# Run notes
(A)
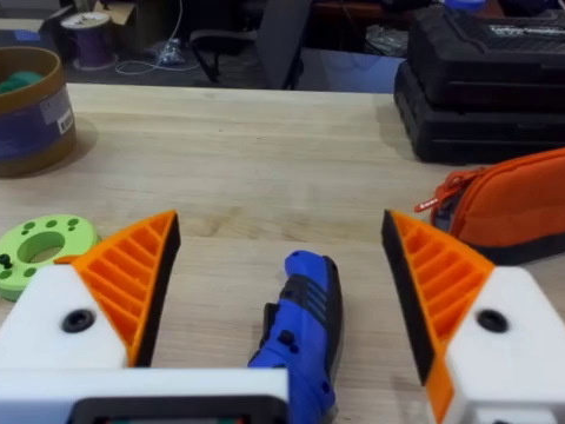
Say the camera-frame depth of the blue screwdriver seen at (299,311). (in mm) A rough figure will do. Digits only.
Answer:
296
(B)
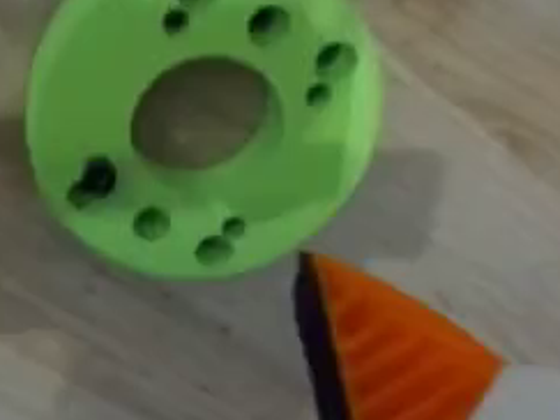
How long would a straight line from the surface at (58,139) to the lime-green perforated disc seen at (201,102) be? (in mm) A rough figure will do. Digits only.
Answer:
42
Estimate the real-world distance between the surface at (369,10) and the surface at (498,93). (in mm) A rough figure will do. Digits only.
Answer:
46
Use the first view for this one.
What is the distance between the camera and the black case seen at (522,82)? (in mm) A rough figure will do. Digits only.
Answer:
434
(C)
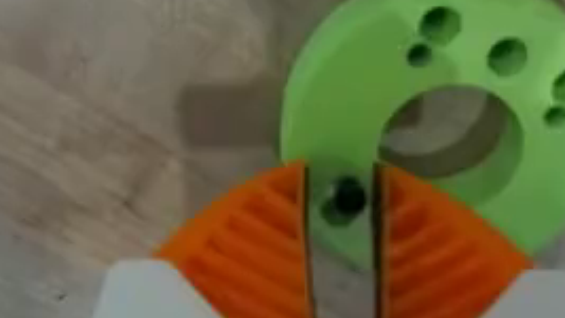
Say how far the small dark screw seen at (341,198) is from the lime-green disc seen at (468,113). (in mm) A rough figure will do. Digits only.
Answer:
42
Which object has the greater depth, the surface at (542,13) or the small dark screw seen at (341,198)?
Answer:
small dark screw seen at (341,198)
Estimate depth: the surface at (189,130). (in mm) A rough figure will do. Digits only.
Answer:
217
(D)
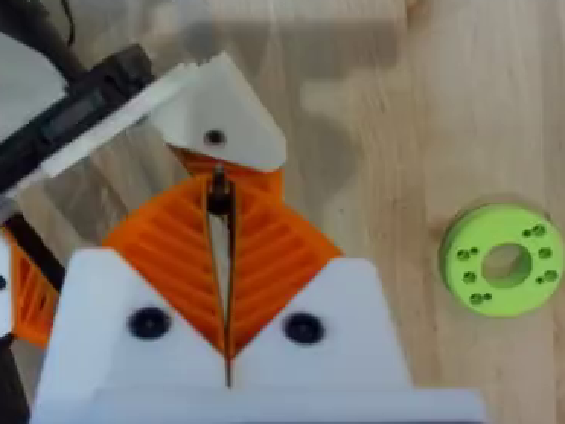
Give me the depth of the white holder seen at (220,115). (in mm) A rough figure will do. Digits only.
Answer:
231
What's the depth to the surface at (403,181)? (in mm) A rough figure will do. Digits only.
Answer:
439
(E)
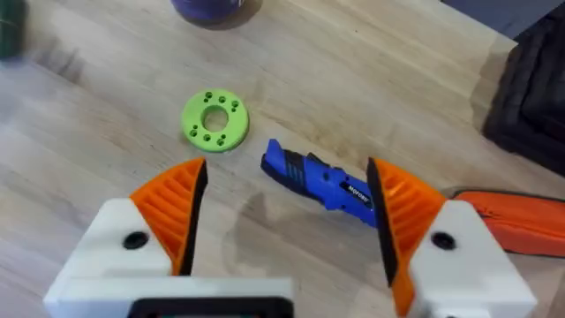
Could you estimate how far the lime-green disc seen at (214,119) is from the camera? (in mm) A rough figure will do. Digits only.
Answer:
454
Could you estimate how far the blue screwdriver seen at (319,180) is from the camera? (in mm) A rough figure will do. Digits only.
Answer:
413
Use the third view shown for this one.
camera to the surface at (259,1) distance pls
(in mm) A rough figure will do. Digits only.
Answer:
199
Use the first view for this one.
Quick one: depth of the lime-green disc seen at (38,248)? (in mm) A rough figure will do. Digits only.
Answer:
382
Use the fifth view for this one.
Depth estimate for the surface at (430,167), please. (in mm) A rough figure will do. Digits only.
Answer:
468
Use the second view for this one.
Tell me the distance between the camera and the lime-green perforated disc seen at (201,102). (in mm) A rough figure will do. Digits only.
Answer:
223
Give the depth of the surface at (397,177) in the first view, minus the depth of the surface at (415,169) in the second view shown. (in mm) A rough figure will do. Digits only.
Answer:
220
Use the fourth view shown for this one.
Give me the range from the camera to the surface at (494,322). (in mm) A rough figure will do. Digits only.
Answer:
480
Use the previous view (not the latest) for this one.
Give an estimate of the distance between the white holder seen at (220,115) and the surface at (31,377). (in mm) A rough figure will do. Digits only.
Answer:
355
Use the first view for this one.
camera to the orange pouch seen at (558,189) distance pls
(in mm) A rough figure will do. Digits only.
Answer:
344
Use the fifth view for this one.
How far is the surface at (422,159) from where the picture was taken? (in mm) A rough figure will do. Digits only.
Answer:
469
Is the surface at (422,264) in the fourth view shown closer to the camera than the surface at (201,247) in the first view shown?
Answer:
no
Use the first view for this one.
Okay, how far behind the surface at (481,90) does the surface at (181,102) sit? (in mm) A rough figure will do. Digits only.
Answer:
160
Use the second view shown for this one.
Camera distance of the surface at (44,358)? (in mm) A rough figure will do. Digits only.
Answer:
253
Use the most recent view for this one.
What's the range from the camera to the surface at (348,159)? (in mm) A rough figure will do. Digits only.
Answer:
461
